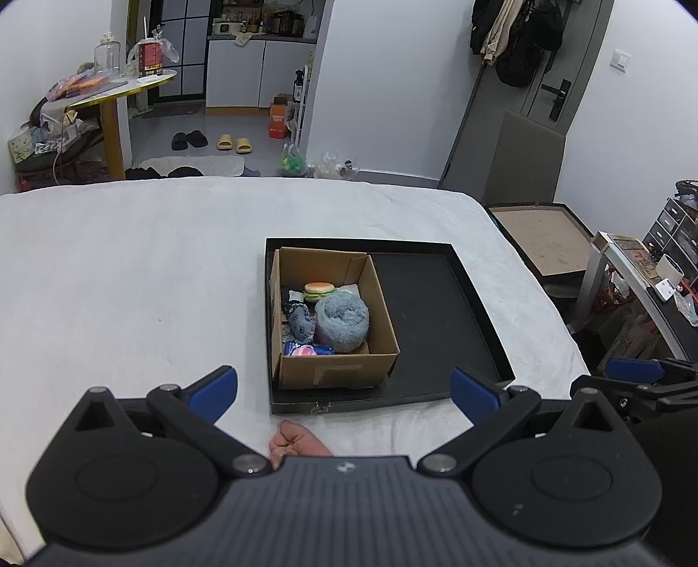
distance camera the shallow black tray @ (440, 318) 58 cm
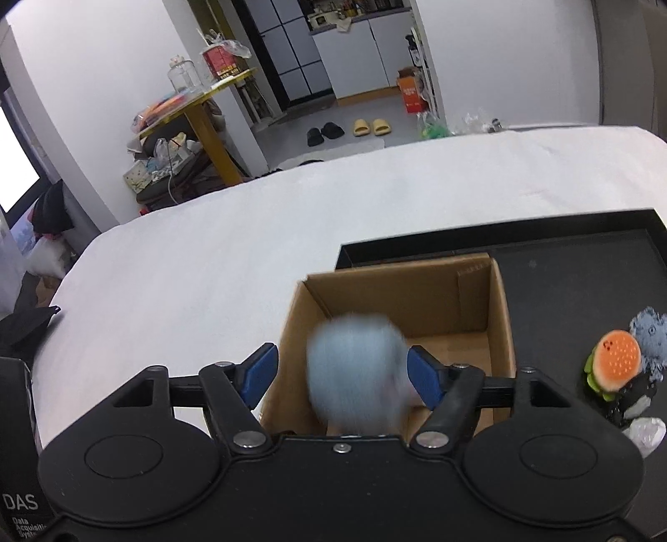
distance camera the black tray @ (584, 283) 24 cm
